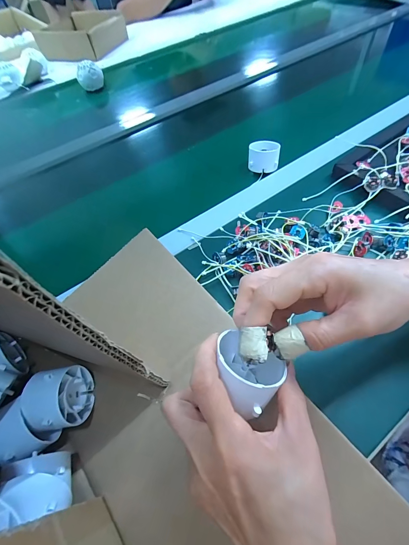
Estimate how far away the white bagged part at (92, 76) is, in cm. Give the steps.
Opposite edges: (90, 60), (90, 92)
Actual size ≈ 8.0 cm
Apparent size = 92 - 60 = 32 px
Focal length ≈ 280 px
Distance from the camera = focal length * actual size / apparent size = 280 * 8.0 / 32 = 70.0 cm
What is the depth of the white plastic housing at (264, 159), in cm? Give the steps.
Opposite edges: (264, 140), (264, 173)
Actual size ≈ 5.6 cm
Apparent size = 173 - 140 = 33 px
Distance from the camera = focal length * actual size / apparent size = 280 * 5.6 / 33 = 47.5 cm
